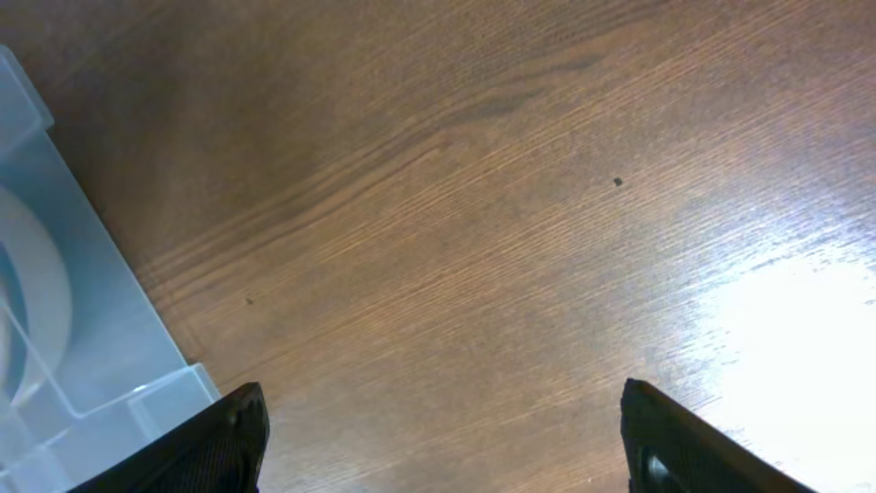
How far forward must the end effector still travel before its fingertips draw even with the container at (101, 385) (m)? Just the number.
0.196
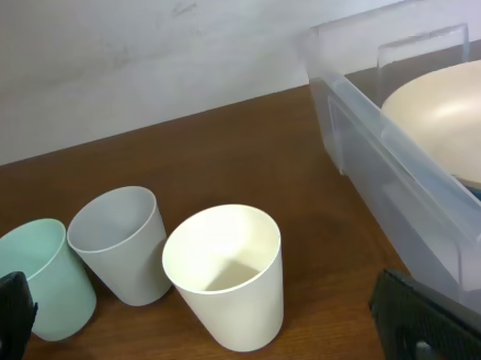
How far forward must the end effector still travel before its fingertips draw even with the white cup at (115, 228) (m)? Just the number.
0.197
